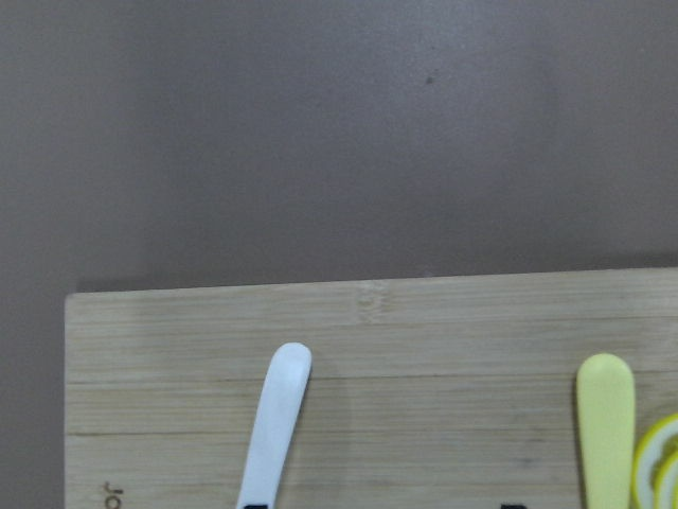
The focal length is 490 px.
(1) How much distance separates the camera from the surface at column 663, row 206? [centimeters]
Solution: roughly 22.2cm
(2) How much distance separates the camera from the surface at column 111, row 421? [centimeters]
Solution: roughly 22.0cm
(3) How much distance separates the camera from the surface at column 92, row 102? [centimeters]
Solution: roughly 25.3cm
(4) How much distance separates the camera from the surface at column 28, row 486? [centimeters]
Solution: roughly 23.8cm
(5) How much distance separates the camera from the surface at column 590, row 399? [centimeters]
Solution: roughly 19.6cm
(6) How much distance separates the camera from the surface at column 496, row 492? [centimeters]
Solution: roughly 20.2cm
